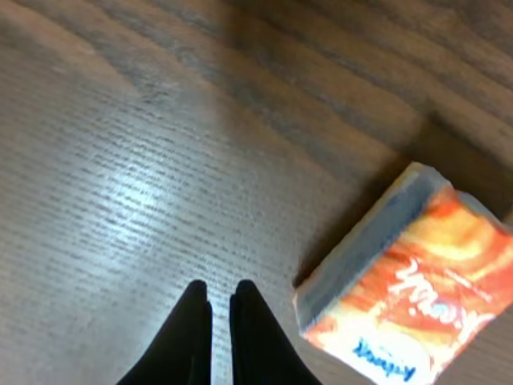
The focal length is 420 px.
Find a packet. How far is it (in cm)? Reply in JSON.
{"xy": [426, 270], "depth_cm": 13.0}
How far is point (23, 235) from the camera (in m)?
0.171
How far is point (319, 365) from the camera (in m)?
0.183
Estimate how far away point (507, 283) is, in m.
0.131
